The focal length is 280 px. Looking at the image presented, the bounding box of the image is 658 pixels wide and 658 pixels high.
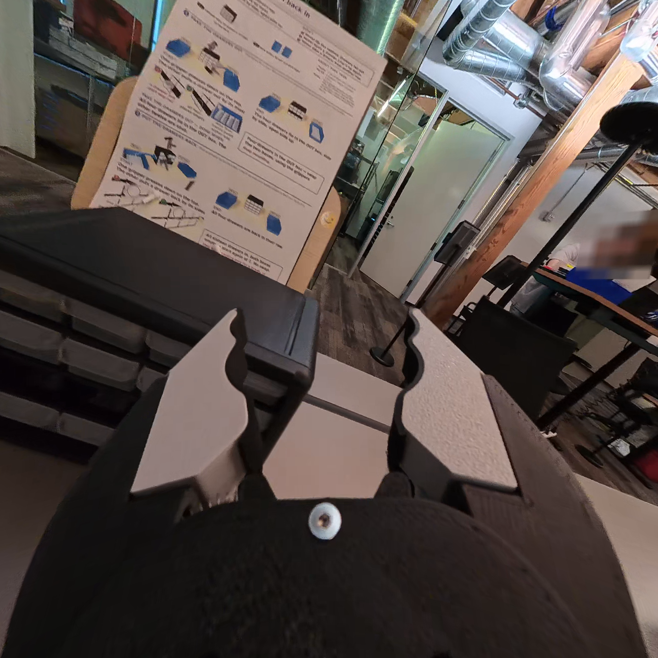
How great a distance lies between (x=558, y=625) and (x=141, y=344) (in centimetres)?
26.1

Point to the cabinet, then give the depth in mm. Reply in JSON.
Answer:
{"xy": [142, 256], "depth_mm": 246}

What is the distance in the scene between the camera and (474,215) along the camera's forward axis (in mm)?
3763

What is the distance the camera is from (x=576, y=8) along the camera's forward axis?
2066mm

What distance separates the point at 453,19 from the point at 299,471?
3950mm

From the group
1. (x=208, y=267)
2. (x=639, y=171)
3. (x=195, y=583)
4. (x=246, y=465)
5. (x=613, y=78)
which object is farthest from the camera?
(x=639, y=171)

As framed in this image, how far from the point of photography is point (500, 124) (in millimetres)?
3257

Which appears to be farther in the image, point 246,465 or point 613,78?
point 613,78

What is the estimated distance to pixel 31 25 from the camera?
2114mm

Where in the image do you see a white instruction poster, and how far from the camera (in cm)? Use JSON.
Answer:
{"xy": [242, 142], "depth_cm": 39.3}

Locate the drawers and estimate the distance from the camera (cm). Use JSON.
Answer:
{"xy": [99, 363], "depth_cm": 22.3}

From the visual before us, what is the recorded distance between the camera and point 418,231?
4130 mm

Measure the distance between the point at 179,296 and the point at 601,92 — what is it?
3.39 metres

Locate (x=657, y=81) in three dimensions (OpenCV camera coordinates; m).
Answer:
(2.292, -1.726, 1.924)

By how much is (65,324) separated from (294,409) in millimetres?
195

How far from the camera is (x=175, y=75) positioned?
1.218 feet

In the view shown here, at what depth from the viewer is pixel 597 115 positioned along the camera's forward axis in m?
2.15

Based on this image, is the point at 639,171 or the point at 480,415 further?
the point at 639,171

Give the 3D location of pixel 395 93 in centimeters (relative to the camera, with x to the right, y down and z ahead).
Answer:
(67.0, -235.6, 276.0)

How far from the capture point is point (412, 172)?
4.06 meters
